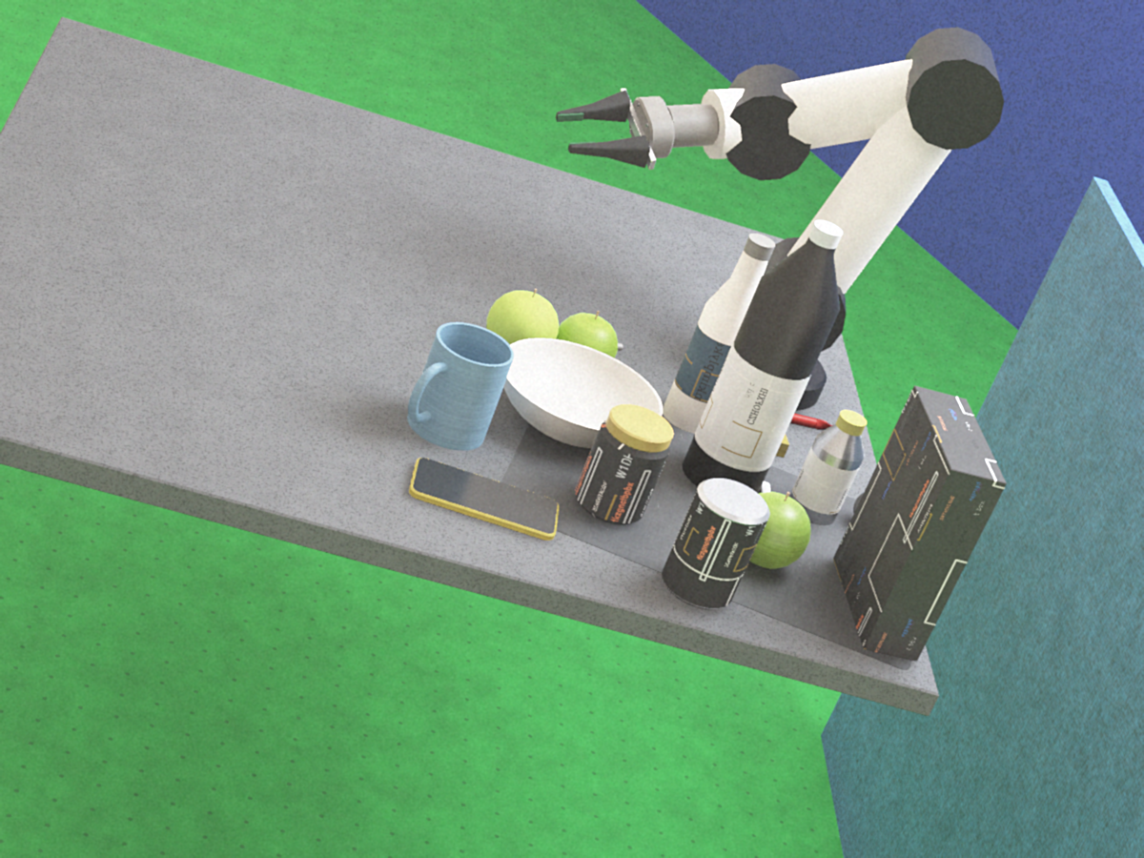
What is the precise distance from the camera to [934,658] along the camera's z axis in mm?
3143

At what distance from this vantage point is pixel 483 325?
256.6 centimetres

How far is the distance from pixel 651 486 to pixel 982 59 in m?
0.61

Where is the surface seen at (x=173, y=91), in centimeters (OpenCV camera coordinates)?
(-49.8, -42.1, 283.1)

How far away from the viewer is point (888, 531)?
2.25 meters

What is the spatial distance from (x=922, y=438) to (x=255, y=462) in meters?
0.65

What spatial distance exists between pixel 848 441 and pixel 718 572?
289mm

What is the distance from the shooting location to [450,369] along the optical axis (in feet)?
7.42

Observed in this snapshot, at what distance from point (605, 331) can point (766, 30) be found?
11.791 ft

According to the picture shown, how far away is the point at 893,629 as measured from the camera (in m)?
2.23

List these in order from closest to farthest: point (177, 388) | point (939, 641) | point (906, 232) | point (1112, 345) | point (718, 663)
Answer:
point (177, 388), point (1112, 345), point (939, 641), point (718, 663), point (906, 232)

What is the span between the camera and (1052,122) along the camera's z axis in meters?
5.15

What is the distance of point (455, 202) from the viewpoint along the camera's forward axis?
2831mm

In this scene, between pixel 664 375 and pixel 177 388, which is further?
pixel 664 375

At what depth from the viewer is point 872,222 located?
2543 mm

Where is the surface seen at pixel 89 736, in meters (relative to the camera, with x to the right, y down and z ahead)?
(-0.628, 0.400, 2.950)

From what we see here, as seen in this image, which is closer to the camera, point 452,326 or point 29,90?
point 452,326

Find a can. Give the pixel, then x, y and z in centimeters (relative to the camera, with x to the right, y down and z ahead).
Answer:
(715,543), at (13.7, 10.9, 216.0)
